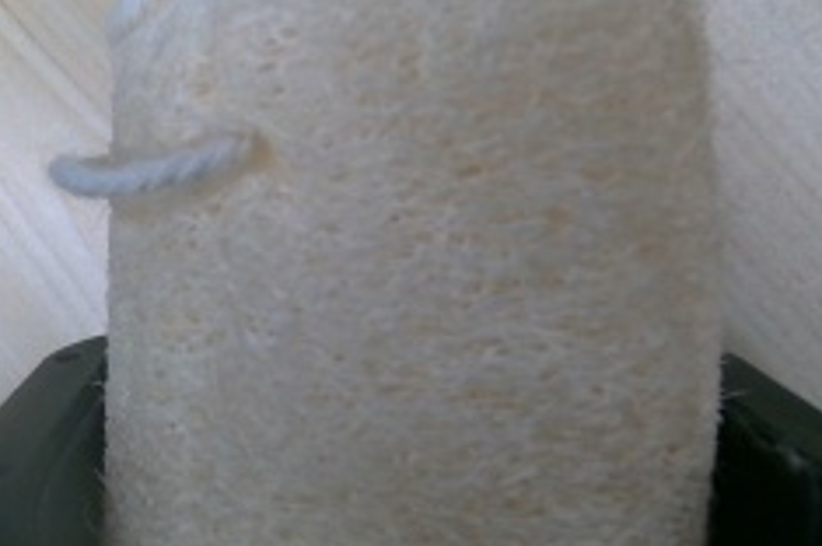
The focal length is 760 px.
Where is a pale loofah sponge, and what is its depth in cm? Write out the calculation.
Position in the image: (414, 320)
Edge pixels: (113, 348), (718, 348)
Size in the image = 718 - 113 = 605 px
Actual size ~ 5.4 cm
Depth = focal length * actual size / size in the image = 760 * 5.4 / 605 = 6.8 cm
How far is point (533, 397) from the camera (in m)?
0.06
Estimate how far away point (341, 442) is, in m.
0.06
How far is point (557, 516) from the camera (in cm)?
6.4
